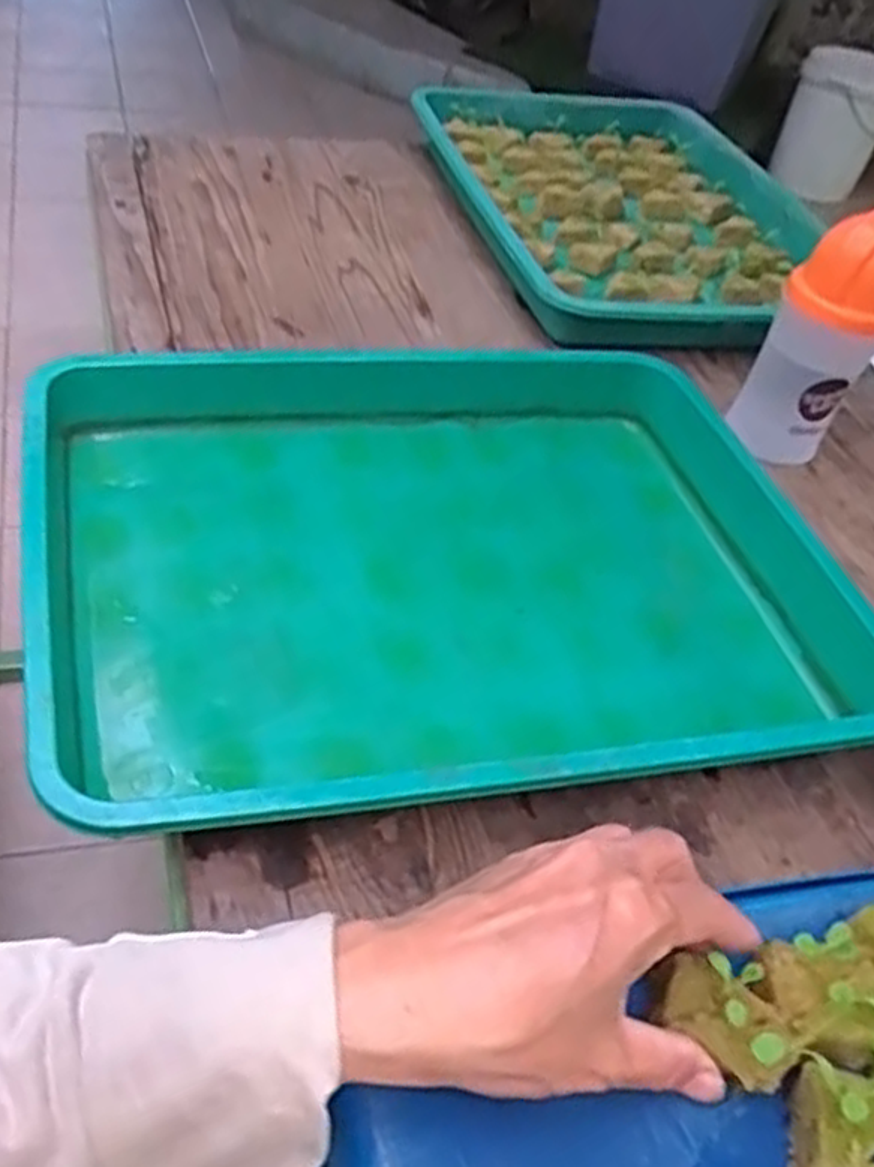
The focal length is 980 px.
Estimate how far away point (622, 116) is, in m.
0.824
